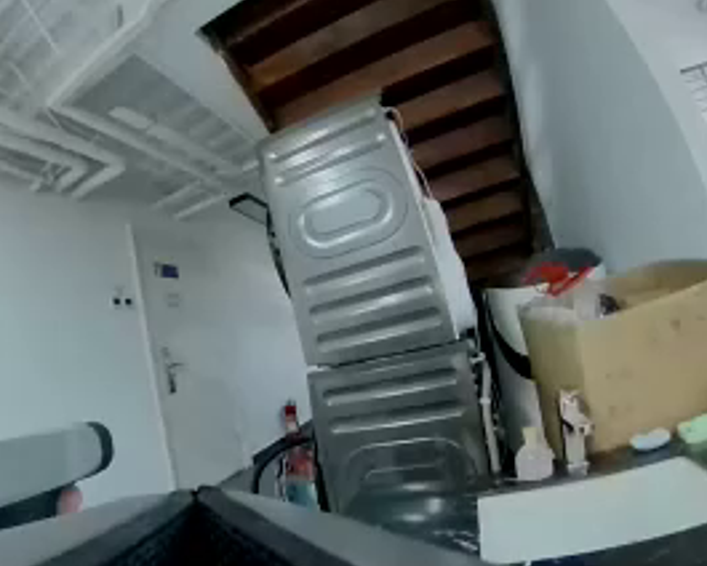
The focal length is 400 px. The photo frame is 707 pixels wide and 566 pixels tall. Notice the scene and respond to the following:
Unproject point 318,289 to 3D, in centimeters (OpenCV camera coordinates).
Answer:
(-10.8, 2.2, 130.5)

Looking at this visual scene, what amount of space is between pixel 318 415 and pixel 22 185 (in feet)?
6.78

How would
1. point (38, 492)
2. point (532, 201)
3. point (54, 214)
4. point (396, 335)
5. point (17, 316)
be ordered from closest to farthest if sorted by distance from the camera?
point (38, 492) → point (396, 335) → point (17, 316) → point (54, 214) → point (532, 201)

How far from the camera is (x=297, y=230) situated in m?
1.33

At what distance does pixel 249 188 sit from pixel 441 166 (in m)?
1.42

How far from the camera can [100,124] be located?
5.663ft

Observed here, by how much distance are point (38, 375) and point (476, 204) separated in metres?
2.79

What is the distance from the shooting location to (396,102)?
2.16 meters

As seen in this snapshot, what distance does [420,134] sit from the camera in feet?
7.64

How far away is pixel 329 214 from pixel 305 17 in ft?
3.58

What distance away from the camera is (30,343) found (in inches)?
61.91

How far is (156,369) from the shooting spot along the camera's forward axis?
2417 millimetres

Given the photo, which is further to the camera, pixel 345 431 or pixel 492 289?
pixel 492 289

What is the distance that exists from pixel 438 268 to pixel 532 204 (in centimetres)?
197.2

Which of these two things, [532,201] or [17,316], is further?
[532,201]

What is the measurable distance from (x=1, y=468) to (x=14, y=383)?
2010 mm

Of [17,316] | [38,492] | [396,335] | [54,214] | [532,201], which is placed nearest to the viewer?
[38,492]

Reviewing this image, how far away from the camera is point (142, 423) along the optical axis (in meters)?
2.17

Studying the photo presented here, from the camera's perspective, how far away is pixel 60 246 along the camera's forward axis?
6.237ft

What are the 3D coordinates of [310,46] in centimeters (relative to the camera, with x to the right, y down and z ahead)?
(-14.5, -114.0, 181.2)

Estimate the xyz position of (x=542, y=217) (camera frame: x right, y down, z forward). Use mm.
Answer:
(1317, -435, 2861)

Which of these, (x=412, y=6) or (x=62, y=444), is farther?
(x=412, y=6)

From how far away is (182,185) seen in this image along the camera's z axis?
2.84m
